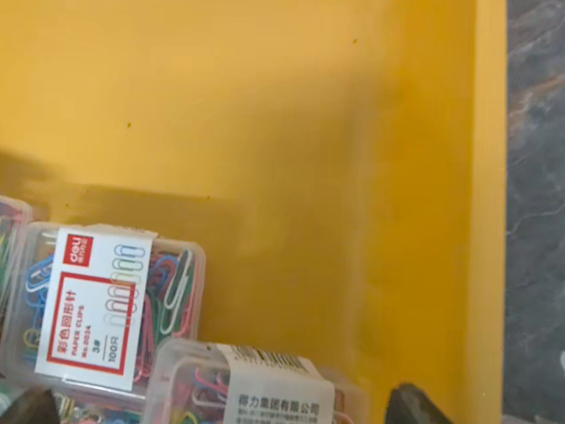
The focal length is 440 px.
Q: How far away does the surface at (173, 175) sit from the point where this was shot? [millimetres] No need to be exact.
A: 185
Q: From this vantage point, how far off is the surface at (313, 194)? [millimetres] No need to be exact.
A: 184
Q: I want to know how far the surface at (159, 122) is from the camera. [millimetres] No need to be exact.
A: 187
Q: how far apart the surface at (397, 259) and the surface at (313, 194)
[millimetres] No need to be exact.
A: 39
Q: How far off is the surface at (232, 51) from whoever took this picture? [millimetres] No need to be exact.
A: 191
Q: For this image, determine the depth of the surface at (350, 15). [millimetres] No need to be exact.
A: 194
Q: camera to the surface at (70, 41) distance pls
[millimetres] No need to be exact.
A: 192
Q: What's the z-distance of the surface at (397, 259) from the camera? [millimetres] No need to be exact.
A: 169
